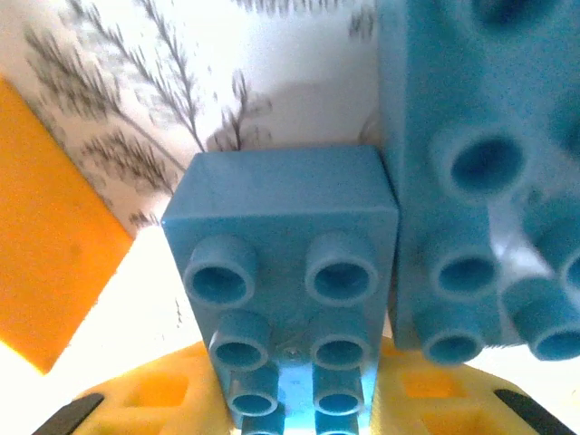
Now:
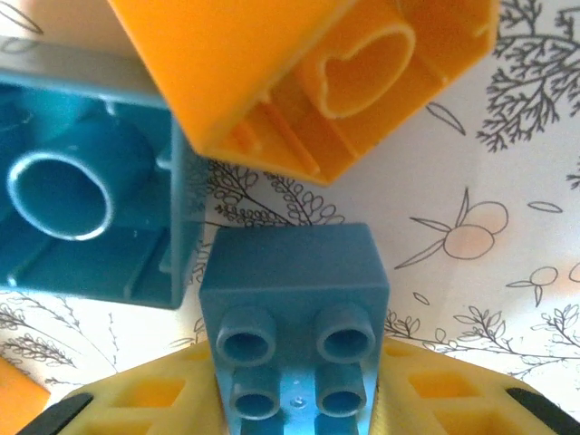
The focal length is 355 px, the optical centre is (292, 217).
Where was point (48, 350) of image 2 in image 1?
[142, 163]
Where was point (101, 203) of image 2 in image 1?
out of view
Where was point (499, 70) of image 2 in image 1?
out of view
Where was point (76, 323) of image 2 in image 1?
[191, 114]
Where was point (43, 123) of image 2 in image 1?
out of view
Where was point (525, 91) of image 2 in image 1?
out of view
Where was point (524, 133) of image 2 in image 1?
out of view
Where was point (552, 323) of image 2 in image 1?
out of view
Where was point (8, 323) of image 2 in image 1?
[95, 108]
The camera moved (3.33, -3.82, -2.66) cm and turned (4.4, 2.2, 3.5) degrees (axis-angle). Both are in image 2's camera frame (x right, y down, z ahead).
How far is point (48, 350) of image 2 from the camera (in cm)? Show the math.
Same point in image 1: (142, 163)
Lens distortion: small
With the camera's turn undone = (142, 163) rotated by (-4.4, -2.2, -3.5) degrees = (125, 200)
Parallax in y = 200 - 350 = -150 px
Pixels from centre = 200 - 217 = -17 px
Depth = (focal length * move down - pixels from centre * move ahead) / parallax = (355 * (-3.82) - (-17) * (-2.66)) / (-150) = (-1356.1 - 45.22) / (-150) = -1401.32 / (-150) = 9.3 cm
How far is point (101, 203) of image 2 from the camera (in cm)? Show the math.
Same point in image 1: out of view, so can't triangulate
Estimated depth ~ 5.0 cm
